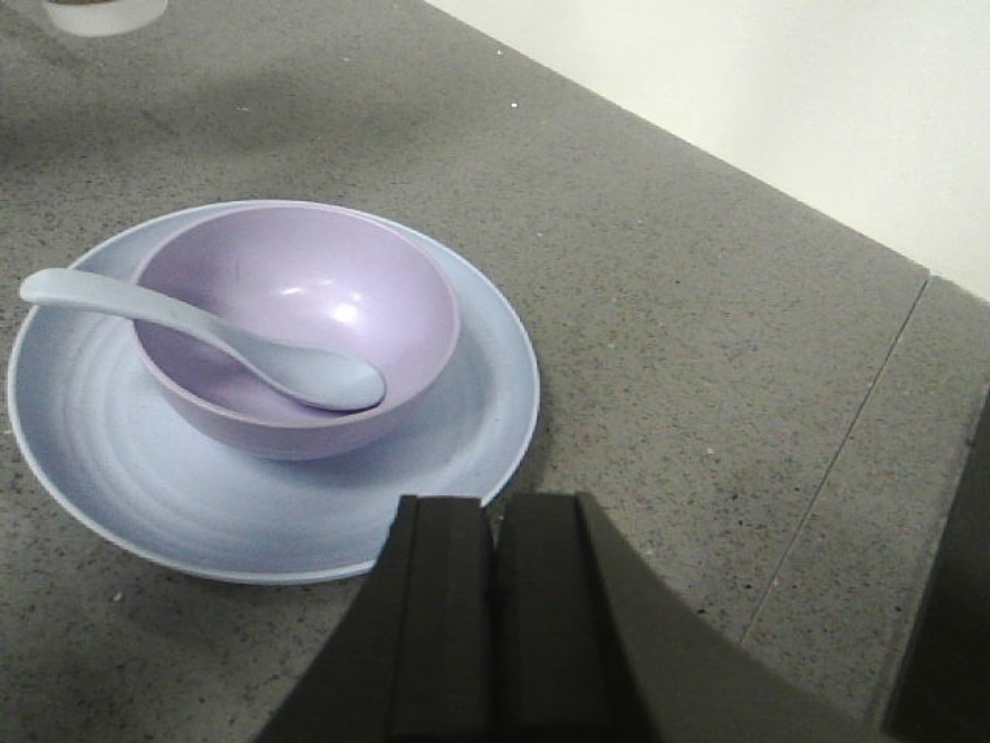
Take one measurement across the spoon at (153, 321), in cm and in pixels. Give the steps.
Real size: about 15.1 cm
Opposite edges: (24, 280), (383, 396)
Size in the image = sqrt((383 - 24)^2 + (396 - 280)^2) = 377 px
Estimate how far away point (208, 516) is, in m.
0.301
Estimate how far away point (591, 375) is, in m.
0.419
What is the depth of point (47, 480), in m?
0.280
